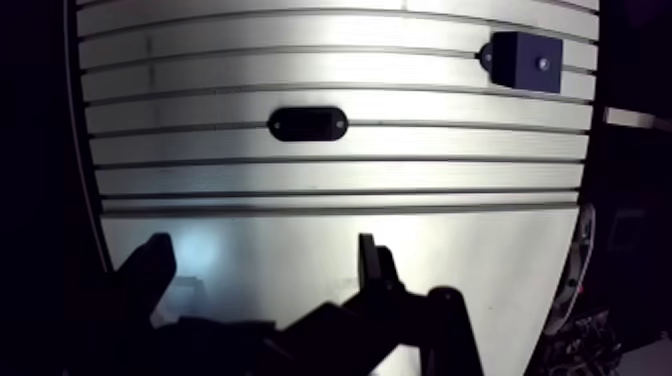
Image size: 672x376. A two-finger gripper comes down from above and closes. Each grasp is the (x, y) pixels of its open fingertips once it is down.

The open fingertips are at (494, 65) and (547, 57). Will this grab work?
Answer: No

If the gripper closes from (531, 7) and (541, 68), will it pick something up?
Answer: No

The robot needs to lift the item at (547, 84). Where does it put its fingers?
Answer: [[522, 94], [525, 28]]

